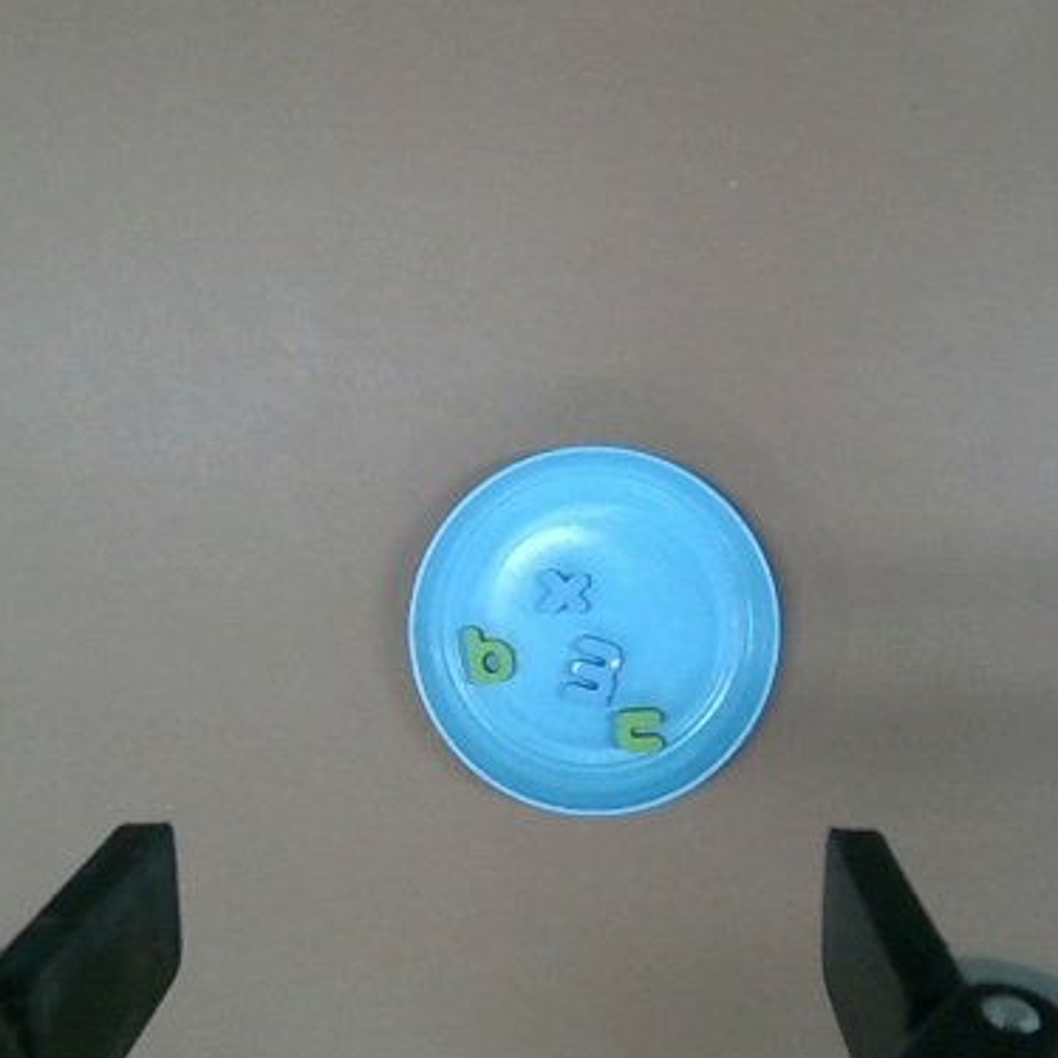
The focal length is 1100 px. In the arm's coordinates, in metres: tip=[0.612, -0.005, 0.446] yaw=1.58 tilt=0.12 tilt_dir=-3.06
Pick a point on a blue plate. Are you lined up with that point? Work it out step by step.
Blue plate: pixel (595, 606)
Spot straight below the gripper: (561, 611)
Error right in the image ~ 0.019 m
Error up in the image ~ 0.002 m
Image right, in the arm's axes = (cos(yaw), sin(yaw)) = (cos(1.58), sin(1.58)) = (-0.009, 1.000)
Image up, in the arm's axes = (-sin(yaw), cos(yaw)) = (-1.000, -0.009)
Move = error right * image right + error up * image up = 0.019 * (-0.009, 1.000) + 0.002 * (-1.000, -0.009) = (-0.002, 0.019) m
New position = tip + move = (0.612, -0.005) + (-0.002, 0.019) = (0.610, 0.014) m
Distance to move = sqrt((-0.002)**2 + 0.019**2) = 0.019 m
Lined up (within 0.02 m)? 0.019 < 0.02, so yes
